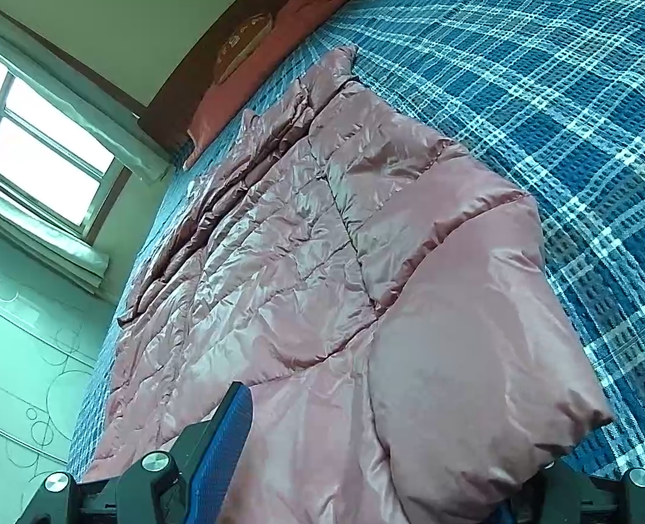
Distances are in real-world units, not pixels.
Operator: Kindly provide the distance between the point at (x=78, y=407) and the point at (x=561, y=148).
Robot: 261.8 centimetres
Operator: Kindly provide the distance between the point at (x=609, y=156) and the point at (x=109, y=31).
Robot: 230.4 centimetres
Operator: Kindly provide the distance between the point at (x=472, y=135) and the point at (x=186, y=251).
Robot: 34.3 centimetres
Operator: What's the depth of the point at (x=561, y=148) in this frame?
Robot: 13.7 centimetres
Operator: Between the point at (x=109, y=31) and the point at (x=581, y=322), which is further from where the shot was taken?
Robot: The point at (x=109, y=31)
